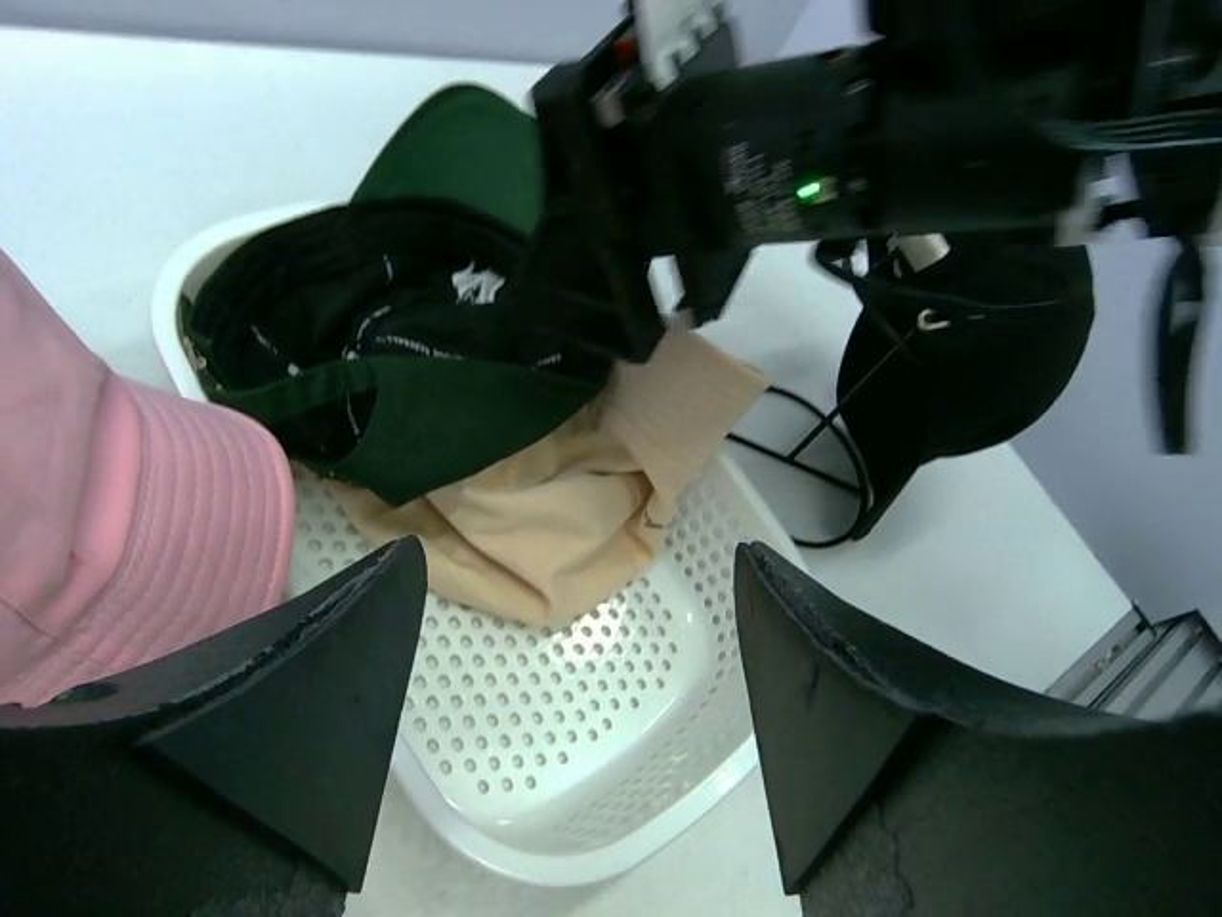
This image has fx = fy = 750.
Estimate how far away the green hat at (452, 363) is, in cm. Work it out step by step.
Actual size ~ 16.0 cm
Endpoints: (332, 208), (519, 450)
Size in pixels = sqrt((519 - 332)**2 + (450 - 208)**2) = 306 px
Depth = focal length * actual size / size in pixels = 750 * 16.0 / 306 = 39.2 cm
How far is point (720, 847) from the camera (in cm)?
39.7
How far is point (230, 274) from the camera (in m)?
0.36
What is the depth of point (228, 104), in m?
0.53
